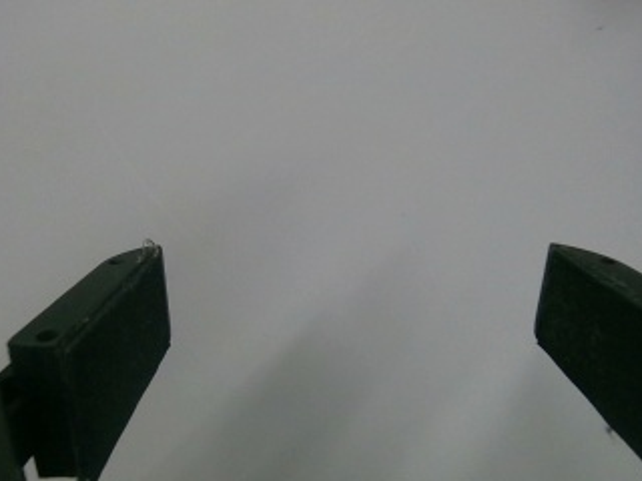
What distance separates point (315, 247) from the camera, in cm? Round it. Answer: 17 centimeters
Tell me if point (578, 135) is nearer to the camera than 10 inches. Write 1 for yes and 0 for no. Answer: 1
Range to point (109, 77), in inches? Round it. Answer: 9 inches
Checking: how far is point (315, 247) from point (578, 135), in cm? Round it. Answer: 14 centimeters
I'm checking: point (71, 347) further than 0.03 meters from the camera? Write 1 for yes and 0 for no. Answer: 1
